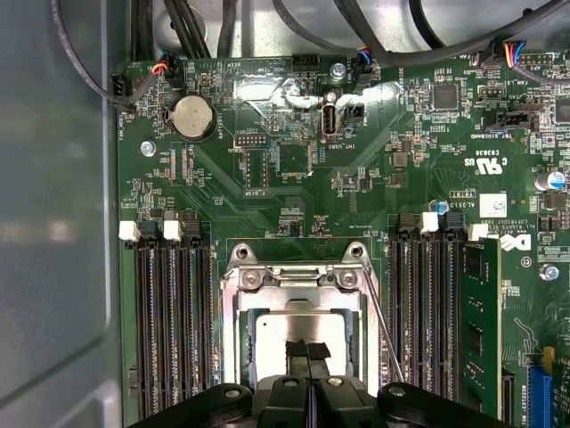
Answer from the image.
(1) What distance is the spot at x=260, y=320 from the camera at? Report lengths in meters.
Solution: 0.165 m from the camera.
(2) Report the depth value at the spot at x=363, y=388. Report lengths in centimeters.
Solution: Close to 10.8 cm.
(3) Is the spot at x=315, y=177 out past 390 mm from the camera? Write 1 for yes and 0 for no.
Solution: 0
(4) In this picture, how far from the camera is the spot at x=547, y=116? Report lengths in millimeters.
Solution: It's roughly 168 mm from the lens.
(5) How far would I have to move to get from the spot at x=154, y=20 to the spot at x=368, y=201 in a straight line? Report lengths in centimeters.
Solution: It comes to 15.1 cm.
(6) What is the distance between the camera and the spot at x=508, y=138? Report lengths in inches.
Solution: The spot at x=508, y=138 sits about 6.7 in away.
